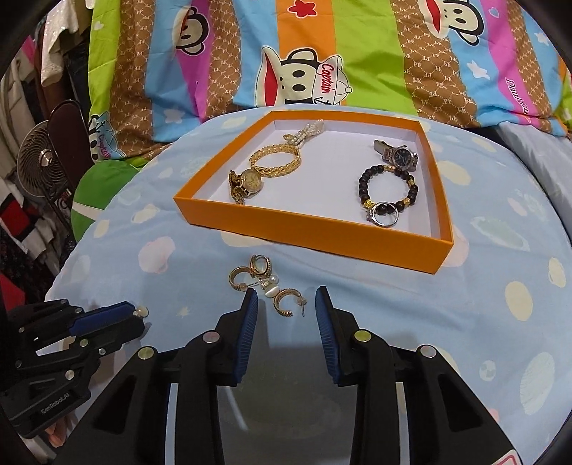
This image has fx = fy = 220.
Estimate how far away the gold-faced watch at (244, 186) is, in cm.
20.6
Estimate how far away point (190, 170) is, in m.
0.266
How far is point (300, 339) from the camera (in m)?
0.114
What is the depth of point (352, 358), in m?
0.068
